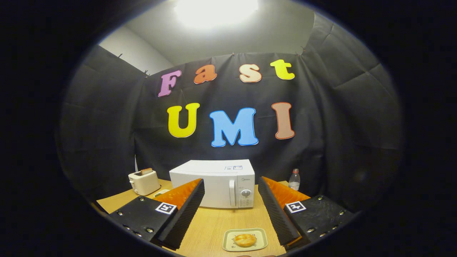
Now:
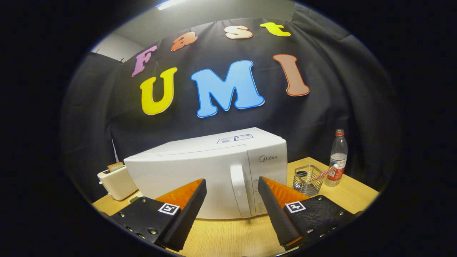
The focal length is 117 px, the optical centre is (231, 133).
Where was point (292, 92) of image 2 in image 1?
[280, 136]
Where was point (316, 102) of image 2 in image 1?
[297, 143]
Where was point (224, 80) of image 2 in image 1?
[233, 122]
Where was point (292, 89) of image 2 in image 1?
[280, 134]
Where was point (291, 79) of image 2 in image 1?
[281, 125]
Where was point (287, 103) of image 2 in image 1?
[276, 142]
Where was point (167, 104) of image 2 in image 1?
[191, 133]
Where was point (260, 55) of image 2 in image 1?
[262, 102]
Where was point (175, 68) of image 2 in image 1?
[198, 104]
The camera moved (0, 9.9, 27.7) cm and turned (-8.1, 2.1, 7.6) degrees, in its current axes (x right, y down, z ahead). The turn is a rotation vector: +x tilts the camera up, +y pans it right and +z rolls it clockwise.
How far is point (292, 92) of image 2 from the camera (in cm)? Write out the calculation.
In image 1: (280, 136)
Lens distortion: too large to triangulate
Depth ≈ 48.3 cm
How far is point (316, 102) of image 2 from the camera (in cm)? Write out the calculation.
In image 1: (297, 143)
Lens distortion: too large to triangulate
Depth ≈ 46.2 cm
